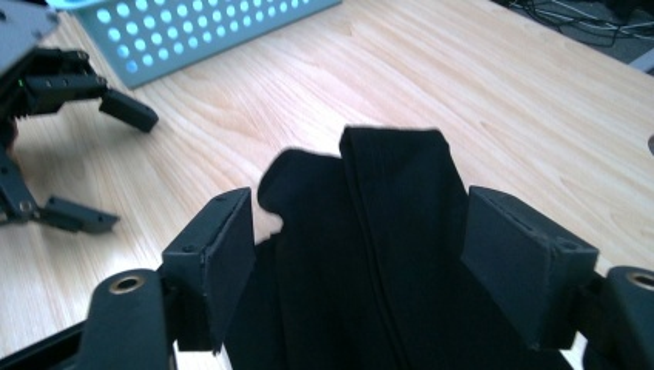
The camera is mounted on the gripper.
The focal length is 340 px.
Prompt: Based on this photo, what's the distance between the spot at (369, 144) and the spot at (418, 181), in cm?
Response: My estimate is 5 cm.

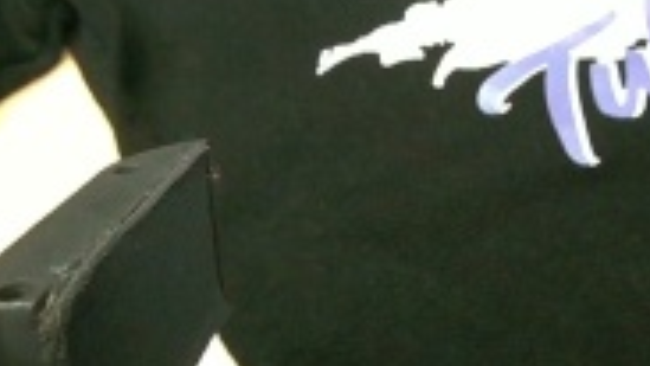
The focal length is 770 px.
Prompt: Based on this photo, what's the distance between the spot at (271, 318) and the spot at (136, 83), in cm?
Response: My estimate is 8 cm.

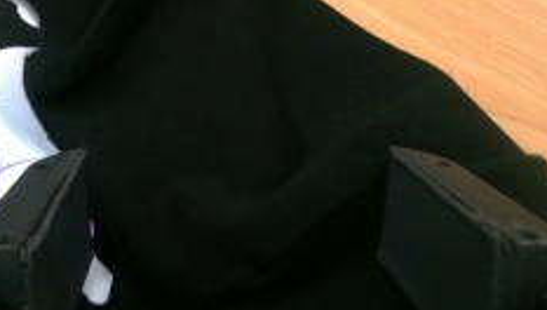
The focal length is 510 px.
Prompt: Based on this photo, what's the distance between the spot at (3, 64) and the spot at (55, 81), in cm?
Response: My estimate is 2 cm.

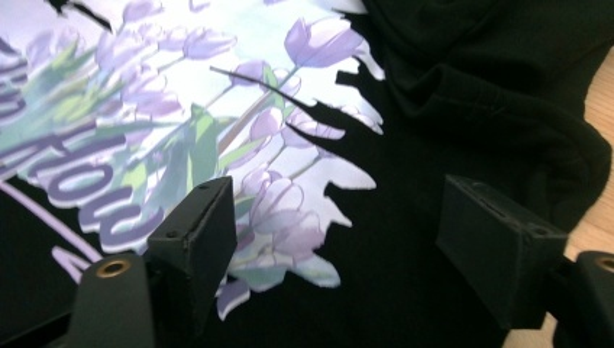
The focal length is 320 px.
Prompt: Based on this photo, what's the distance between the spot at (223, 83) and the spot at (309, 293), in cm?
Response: My estimate is 12 cm.

